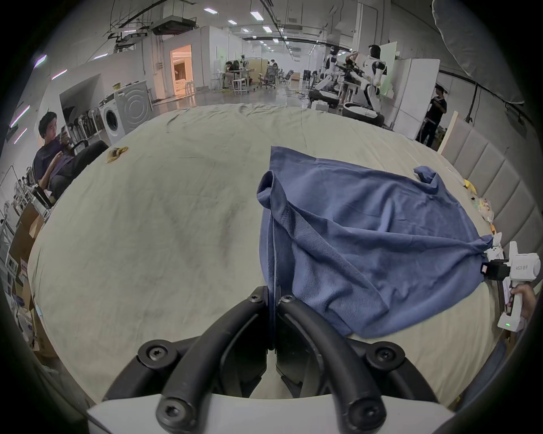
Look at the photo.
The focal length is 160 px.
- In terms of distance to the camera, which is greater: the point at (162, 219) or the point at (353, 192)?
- the point at (353, 192)
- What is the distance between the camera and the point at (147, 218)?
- approximately 0.21 meters
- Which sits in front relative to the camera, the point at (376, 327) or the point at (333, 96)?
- the point at (376, 327)
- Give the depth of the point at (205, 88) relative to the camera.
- approximately 4.55 meters
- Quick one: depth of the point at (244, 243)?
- approximately 0.19 meters
